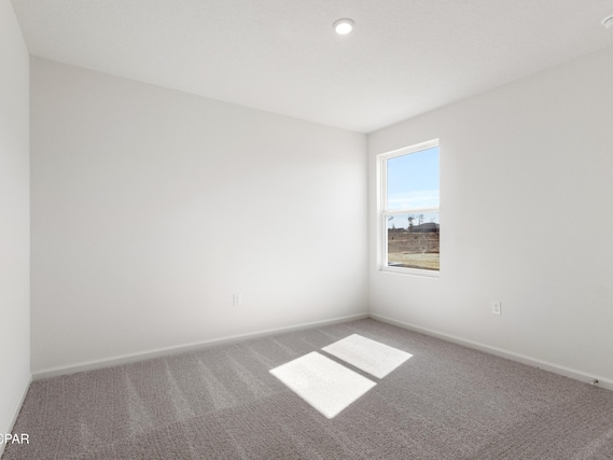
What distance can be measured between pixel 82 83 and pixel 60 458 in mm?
2674

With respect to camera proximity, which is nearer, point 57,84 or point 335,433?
point 335,433

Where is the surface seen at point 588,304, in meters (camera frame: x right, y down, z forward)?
(2.18, 0.58, 2.65)

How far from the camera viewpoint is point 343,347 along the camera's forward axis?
336cm

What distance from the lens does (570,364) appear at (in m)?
2.75

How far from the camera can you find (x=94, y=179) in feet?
9.05

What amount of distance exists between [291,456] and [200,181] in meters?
2.48

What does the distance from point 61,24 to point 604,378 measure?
4603mm

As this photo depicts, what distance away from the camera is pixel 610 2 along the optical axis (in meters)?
2.06

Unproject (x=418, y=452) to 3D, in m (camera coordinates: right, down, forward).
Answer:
(0.59, 1.18, 1.78)

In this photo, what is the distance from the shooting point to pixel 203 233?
3301 millimetres

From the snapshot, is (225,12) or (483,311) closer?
(225,12)

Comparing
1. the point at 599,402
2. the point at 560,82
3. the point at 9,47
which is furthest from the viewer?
the point at 560,82

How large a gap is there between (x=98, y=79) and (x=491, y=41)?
3.12 m

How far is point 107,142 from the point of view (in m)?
2.81

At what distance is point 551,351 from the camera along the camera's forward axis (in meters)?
2.85

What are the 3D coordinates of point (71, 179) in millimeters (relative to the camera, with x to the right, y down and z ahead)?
(-1918, -413, 2660)

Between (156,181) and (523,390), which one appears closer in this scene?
(523,390)

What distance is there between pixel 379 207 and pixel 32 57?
3842 millimetres

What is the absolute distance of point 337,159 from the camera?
4343 mm

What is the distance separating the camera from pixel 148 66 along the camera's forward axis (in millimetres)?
2710

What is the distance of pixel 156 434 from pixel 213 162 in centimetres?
239

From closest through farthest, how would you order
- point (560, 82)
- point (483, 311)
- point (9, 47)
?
1. point (9, 47)
2. point (560, 82)
3. point (483, 311)
